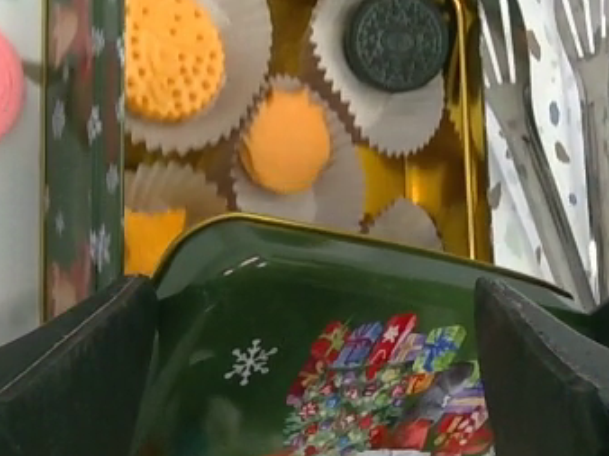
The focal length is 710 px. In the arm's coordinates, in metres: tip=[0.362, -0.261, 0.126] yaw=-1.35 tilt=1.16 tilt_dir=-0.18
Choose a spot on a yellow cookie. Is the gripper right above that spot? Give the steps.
Yellow cookie: pixel (150, 233)
Where the gripper would land: (291, 291)
Offset right in the picture ≈ 0.011 m (measured parallel to the ground, though from here the point appears left of the landing spot)
Offset up in the picture ≈ 0.019 m
Picture right, in the arm's axes = (cos(yaw), sin(yaw)) = (cos(-1.35), sin(-1.35)) = (0.219, -0.976)
Picture up, in the arm's axes = (-sin(yaw), cos(yaw)) = (0.976, 0.219)
Move = offset right × picture right + offset up × picture up = 0.011 × (0.219, -0.976) + 0.019 × (0.976, 0.219) = (0.021, -0.007) m
New position = tip + move = (0.362, -0.261) + (0.021, -0.007) = (0.383, -0.268) m
Distance to move = √(0.021² + (-0.007)²) = 0.022 m
Lined up (within 0.02 m)? 0.022 ≥ 0.02, so no
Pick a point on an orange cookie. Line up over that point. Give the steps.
Orange cookie: pixel (173, 47)
Where the gripper would land: (291, 291)
Offset right in the picture ≈ 0.015 m (measured parallel to the ground, though from here the point appears left of the landing spot)
Offset up in the picture ≈ 0.083 m
Picture right, in the arm's axes = (cos(yaw), sin(yaw)) = (cos(-1.35), sin(-1.35)) = (0.219, -0.976)
Picture up, in the arm's axes = (-sin(yaw), cos(yaw)) = (0.976, 0.219)
Move = offset right × picture right + offset up × picture up = 0.015 × (0.219, -0.976) + 0.083 × (0.976, 0.219) = (0.084, 0.004) m
New position = tip + move = (0.362, -0.261) + (0.084, 0.004) = (0.446, -0.257) m
Distance to move = √(0.084² + 0.004²) = 0.084 m
Lined up before moving (within 0.02 m)? 0.084 ≥ 0.02, so no
